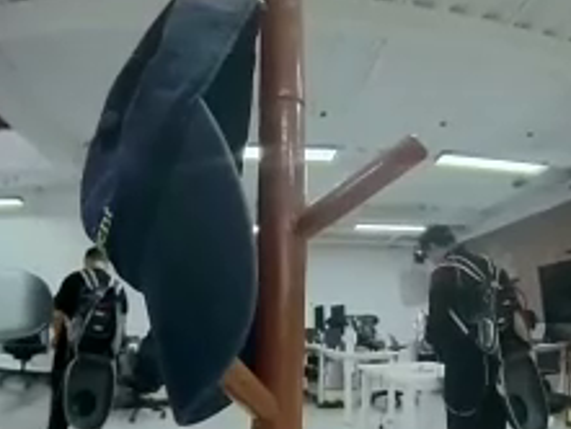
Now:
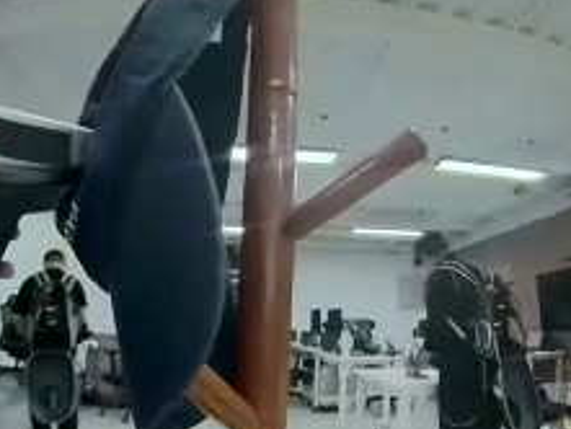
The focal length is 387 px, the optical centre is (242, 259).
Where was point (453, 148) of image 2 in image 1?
[452, 143]
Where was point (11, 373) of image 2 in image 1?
[17, 376]
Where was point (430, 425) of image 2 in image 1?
[436, 418]
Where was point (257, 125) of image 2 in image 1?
[268, 132]
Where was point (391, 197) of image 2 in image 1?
[393, 193]
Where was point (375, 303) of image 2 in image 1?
[379, 299]
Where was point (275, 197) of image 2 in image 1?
[287, 199]
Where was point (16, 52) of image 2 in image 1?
[16, 57]
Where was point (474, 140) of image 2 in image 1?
[473, 134]
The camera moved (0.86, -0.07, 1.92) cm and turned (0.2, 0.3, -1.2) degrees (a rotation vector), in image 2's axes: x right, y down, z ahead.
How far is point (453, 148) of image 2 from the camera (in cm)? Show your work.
Same point in image 1: (452, 143)
Lens distortion: too large to triangulate
Depth ≈ 340.5 cm
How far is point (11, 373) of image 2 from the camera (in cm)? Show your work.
Same point in image 1: (17, 376)
Lens distortion: too large to triangulate
Depth ≈ 416.1 cm
